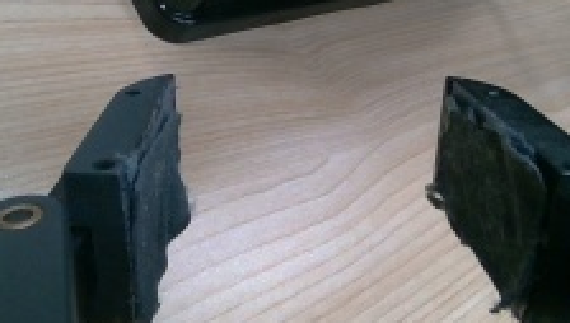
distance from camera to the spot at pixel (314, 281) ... 0.200 m
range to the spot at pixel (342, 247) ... 0.213 m
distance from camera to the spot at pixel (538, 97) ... 0.342 m
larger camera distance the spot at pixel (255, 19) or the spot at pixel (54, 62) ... the spot at pixel (255, 19)
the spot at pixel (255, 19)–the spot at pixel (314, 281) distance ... 0.109 m
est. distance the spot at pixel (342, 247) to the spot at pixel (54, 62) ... 0.123 m
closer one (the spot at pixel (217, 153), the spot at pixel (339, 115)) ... the spot at pixel (217, 153)
